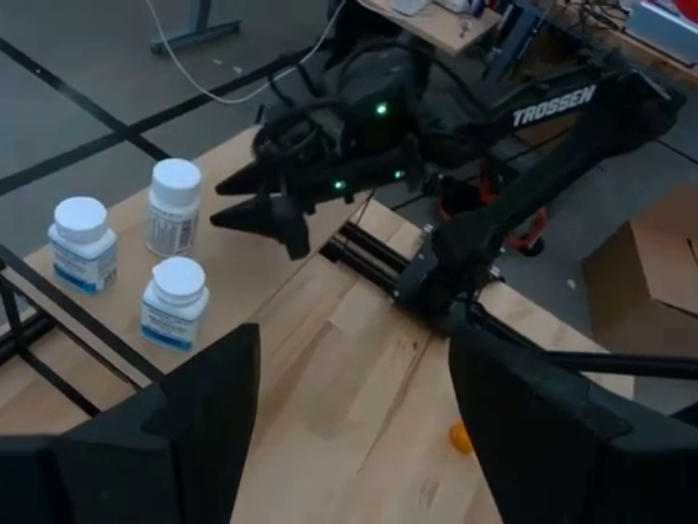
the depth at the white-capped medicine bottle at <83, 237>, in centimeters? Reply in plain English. The white-capped medicine bottle at <83, 237> has a depth from the camera of 38.1 cm.
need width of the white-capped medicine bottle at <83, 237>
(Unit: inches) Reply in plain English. The white-capped medicine bottle at <83, 237> is approximately 2.1 in in width.
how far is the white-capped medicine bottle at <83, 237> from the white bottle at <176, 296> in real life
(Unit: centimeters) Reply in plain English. The direct distance between the white bottle at <176, 296> and the white-capped medicine bottle at <83, 237> works out to 9.6 cm.
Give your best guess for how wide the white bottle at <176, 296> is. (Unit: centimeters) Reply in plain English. The true width of the white bottle at <176, 296> is 4.8 cm.
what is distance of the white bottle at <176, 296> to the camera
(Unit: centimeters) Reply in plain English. The depth of the white bottle at <176, 296> is 36.2 cm.
